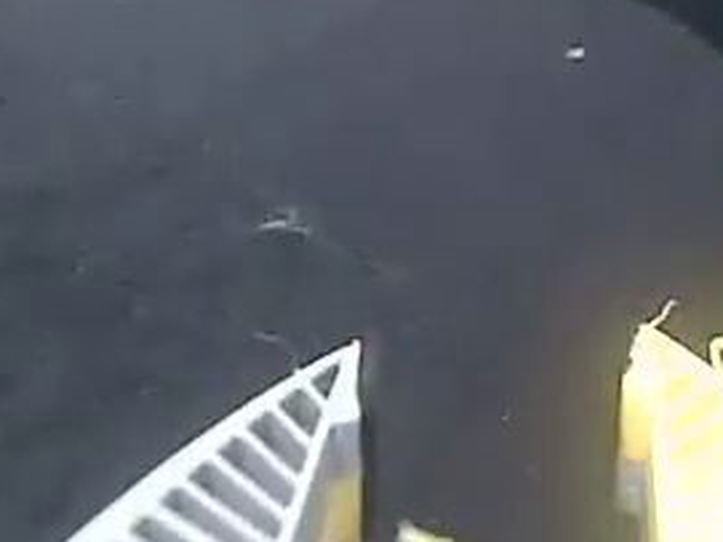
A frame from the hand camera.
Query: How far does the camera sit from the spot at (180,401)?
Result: 0.283 m.
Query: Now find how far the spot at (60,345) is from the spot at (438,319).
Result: 0.094 m.
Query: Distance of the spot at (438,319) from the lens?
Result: 0.320 m.
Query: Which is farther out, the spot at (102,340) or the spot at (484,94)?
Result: The spot at (484,94).
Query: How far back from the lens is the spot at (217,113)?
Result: 0.354 m.
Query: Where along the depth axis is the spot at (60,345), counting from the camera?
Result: 0.286 m.
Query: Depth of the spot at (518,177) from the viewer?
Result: 0.372 m.
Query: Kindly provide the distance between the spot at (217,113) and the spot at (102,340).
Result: 0.090 m.
